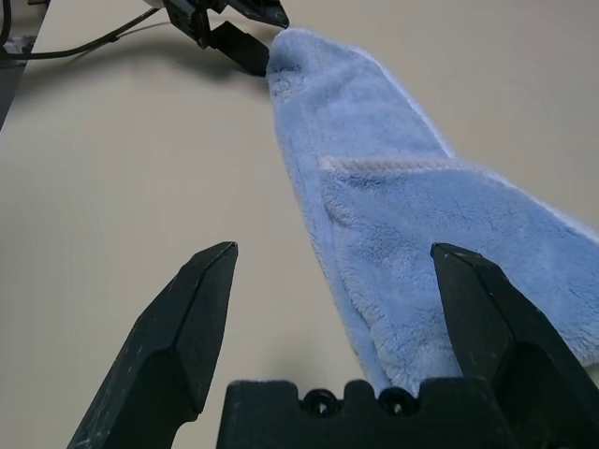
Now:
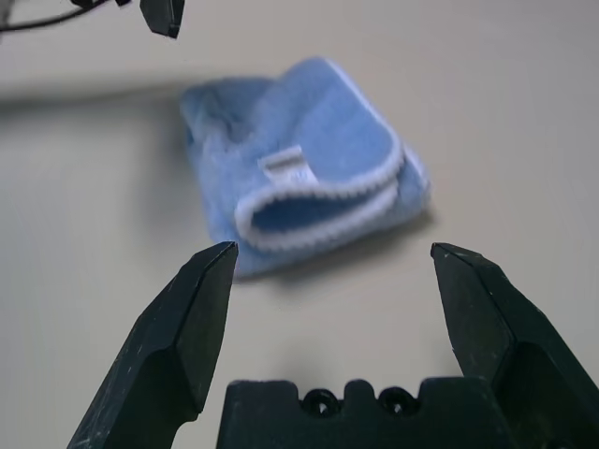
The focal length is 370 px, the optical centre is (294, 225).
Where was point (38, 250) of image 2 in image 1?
[96, 217]
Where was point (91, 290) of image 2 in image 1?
[145, 255]
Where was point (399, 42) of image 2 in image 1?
[438, 36]
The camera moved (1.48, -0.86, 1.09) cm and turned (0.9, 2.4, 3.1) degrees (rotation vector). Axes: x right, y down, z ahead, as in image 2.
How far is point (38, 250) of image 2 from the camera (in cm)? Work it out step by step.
Match in image 1: (96, 217)
Lens distortion: small
Without the rotation = (96, 217) rotated by (-0.9, -2.4, -3.1) degrees = (76, 234)
Parallax in x = 76 − 38 = 38 px
Pixels from centre = 76 − 294 = -218 px
Depth = (focal length × move right − pixels from centre × move ahead) ÷ parallax = (370 × 1.48 − (-218) × 1.09) ÷ 38 = (547.6 − (-237.62)) ÷ 38 = 785.22 ÷ 38 = 20.7 cm
